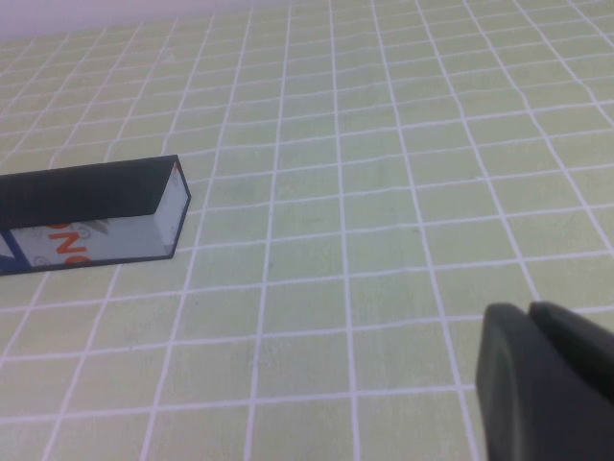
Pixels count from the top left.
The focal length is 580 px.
Checking: how far is point (128, 388) from my camera right now, in millimeters? Leave out the unit.
Answer:
303
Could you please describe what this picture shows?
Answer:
A pale tiled surface with light grout lines has a box with a black top and some orange lettering at the left edge, and a dark, blurry part of the gripper shows at the lower right.
Check: point (450, 19) nearer than 1000 mm to camera? (yes/no)
Answer:
yes
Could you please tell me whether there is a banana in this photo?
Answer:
No, there is no banana in the photo.
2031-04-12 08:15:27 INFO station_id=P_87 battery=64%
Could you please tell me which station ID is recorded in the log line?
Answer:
The station ID recorded is P_87.
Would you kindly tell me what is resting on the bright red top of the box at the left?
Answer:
The box's top is black, with nothing on it.
